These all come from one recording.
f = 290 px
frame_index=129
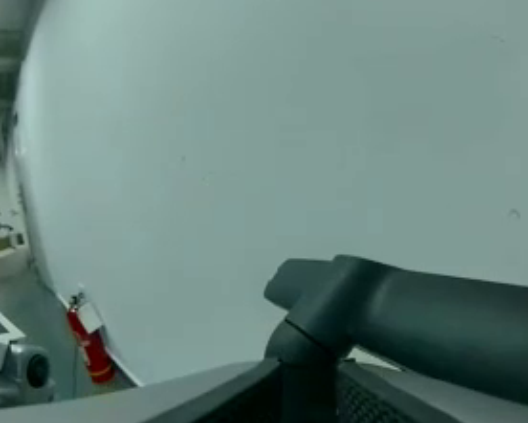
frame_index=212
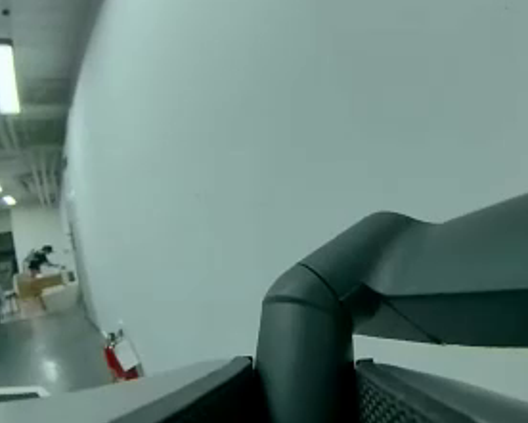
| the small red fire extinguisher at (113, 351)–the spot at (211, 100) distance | 126.2 cm |
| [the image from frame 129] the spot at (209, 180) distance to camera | 49.6 cm |
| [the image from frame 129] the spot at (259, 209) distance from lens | 42.7 cm |
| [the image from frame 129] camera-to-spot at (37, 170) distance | 164.0 cm |
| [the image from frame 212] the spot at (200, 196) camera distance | 52.6 cm |
